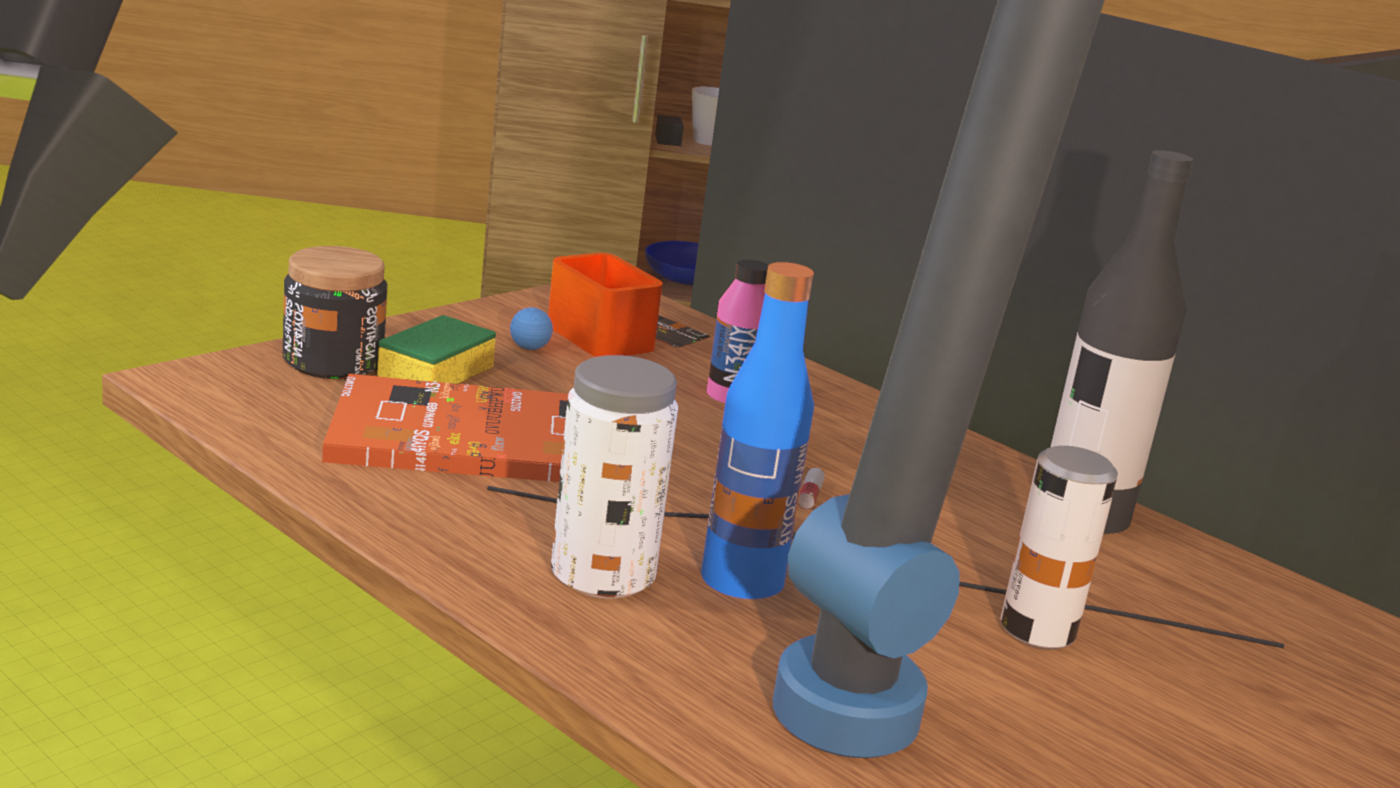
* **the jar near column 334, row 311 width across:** 0.3 feet
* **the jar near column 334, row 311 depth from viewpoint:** 4.3 feet
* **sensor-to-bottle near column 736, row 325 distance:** 4.5 feet
